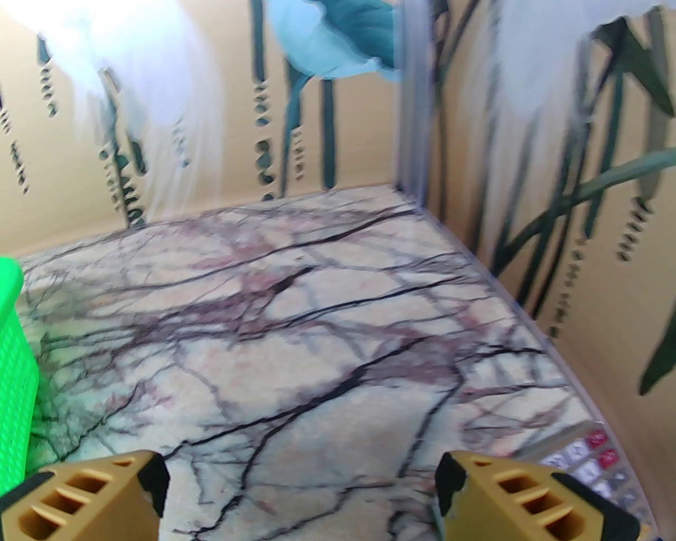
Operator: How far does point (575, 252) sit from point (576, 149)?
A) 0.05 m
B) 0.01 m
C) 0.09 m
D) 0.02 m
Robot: C
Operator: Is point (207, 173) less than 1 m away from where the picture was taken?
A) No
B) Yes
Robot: B
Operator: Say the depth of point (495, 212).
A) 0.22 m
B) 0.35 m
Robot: B
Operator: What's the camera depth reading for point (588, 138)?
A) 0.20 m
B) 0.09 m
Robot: A
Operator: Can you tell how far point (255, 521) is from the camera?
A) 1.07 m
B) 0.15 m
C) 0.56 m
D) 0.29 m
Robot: B
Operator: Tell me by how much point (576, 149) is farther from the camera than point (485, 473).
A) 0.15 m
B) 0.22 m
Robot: A
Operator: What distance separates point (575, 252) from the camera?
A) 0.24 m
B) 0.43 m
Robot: A
